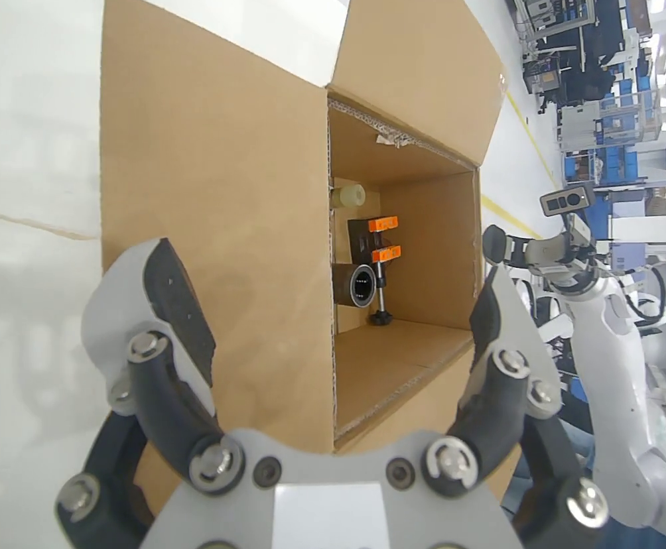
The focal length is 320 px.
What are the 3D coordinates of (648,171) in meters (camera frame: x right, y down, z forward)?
(5.275, -1.692, 4.775)

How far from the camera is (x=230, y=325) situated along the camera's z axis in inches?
6.71

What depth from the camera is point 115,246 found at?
132 mm

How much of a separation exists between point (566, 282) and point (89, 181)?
57.7 centimetres

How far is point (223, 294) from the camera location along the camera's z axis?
166mm

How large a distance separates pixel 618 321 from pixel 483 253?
0.231 meters

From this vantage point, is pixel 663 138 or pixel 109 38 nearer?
pixel 109 38

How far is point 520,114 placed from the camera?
11.588 feet

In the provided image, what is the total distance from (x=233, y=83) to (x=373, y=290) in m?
0.285

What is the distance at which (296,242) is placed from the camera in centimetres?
19.3

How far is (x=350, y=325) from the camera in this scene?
465mm

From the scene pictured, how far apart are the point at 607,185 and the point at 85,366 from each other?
7.252 metres

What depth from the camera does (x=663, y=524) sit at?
44.5cm

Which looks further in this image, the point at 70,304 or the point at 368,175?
the point at 368,175

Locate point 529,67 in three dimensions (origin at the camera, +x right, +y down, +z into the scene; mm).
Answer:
(2490, -2616, 3663)

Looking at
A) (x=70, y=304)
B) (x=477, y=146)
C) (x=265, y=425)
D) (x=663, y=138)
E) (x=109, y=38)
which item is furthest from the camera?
(x=663, y=138)

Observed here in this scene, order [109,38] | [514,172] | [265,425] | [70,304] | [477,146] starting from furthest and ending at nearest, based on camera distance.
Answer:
1. [514,172]
2. [477,146]
3. [70,304]
4. [265,425]
5. [109,38]

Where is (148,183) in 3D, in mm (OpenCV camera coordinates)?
(-82, -40, 138)

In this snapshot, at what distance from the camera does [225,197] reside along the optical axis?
0.162 m

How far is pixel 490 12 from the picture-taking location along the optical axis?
2.761 metres

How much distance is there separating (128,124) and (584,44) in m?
5.211

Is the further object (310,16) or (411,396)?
(310,16)

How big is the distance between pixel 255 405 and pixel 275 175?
0.430 feet
